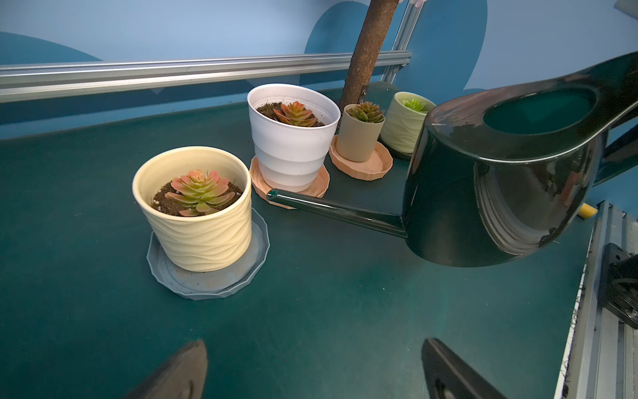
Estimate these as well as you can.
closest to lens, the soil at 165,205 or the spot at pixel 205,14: The soil at 165,205
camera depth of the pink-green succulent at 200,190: 23.1cm
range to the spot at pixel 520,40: 54.9cm
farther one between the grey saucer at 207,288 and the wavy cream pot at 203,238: The grey saucer
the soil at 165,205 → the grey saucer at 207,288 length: 9.5cm
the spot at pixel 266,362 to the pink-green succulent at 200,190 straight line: 17.5cm
